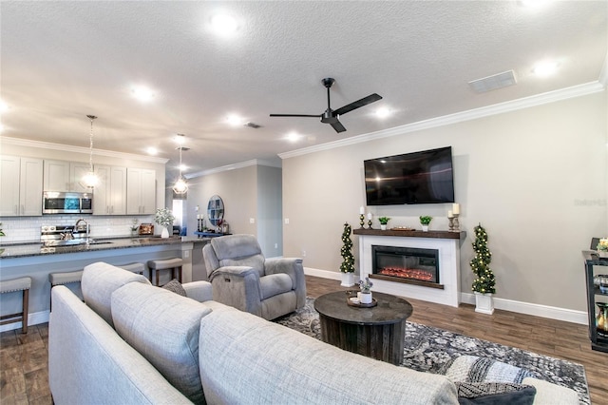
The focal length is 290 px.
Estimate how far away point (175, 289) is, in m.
2.028
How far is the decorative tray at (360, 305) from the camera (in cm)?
255.3
